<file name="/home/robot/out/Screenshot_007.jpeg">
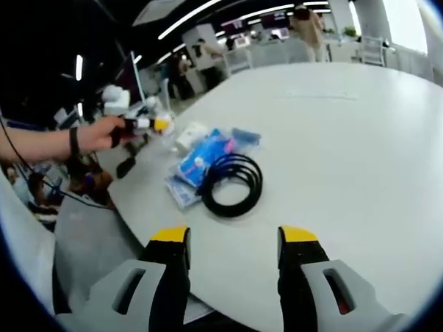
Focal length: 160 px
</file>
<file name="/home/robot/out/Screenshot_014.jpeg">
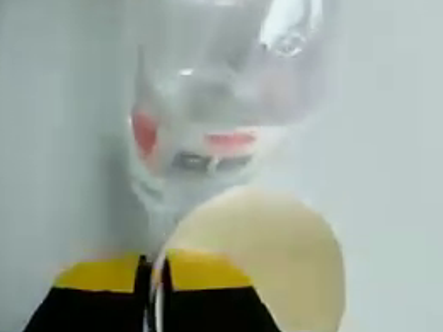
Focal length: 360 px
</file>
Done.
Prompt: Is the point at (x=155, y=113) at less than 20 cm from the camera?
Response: Yes

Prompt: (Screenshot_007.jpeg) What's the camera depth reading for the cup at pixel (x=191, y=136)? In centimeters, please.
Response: 38.5

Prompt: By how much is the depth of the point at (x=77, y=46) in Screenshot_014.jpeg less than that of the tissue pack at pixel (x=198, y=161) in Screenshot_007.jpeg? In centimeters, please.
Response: 10.6

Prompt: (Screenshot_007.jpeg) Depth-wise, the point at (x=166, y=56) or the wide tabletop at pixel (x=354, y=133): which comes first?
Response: wide tabletop at pixel (x=354, y=133)

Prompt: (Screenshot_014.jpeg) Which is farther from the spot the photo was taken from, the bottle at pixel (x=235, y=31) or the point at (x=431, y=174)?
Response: point at (x=431, y=174)

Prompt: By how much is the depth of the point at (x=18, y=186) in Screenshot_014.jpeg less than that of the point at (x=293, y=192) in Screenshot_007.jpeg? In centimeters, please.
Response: 4.8

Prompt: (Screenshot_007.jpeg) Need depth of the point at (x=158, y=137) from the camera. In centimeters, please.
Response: 61.6

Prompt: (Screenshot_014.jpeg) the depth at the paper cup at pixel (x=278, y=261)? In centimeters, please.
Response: 11.2

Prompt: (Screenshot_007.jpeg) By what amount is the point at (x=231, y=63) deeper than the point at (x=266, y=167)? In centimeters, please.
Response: 227.0

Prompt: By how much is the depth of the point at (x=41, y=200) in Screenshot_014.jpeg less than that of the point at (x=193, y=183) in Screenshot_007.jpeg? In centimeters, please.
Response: 11.8

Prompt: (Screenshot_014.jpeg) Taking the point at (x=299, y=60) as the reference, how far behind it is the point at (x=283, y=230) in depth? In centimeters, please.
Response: 3.8

